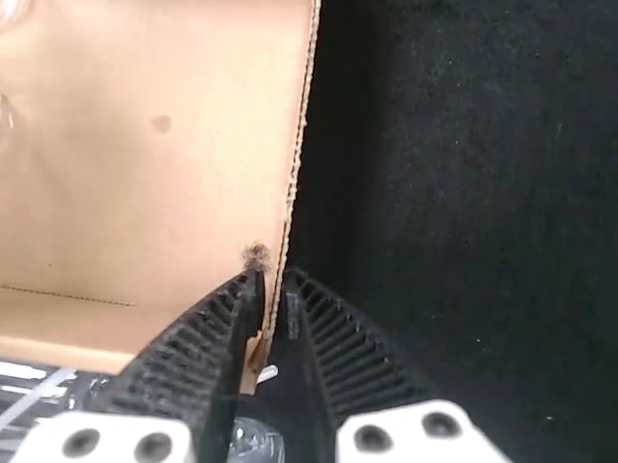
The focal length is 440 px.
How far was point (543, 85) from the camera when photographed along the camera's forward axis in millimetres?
173

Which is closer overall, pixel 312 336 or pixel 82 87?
pixel 312 336

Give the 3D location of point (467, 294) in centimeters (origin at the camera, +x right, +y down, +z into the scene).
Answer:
(6.3, 2.6, 16.9)

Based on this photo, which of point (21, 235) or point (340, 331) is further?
point (21, 235)

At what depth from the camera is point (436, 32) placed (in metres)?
0.174

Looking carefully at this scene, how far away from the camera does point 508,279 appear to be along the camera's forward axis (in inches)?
6.65

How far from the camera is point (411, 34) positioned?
0.571ft

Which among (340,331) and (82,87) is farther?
(82,87)

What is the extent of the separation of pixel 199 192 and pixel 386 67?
8.8 cm

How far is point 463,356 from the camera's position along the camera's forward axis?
16.8cm

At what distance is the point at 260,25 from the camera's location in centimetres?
15.9

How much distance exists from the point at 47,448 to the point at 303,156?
4.95 inches

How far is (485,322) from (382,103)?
94mm

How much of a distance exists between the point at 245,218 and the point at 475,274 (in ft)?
0.296

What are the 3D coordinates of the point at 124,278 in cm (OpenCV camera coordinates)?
(-6.6, 1.9, 16.0)

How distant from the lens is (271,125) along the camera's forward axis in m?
0.157

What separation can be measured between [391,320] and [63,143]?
14.0 centimetres

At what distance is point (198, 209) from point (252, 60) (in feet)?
0.188

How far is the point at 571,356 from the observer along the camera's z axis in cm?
16.7

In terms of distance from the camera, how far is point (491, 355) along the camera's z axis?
0.168 meters

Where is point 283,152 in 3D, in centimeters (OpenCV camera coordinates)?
(-0.7, -2.6, 15.7)
